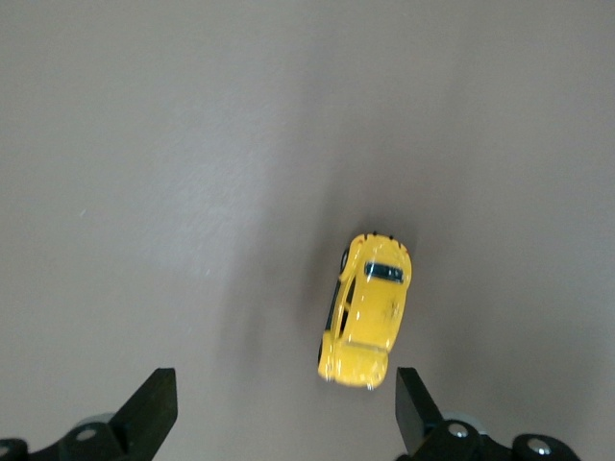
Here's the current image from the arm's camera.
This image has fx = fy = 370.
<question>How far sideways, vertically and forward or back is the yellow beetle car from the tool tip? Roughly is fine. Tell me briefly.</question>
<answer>The yellow beetle car is 5 centimeters to the right, 1 centimeter up and 7 centimeters forward.</answer>
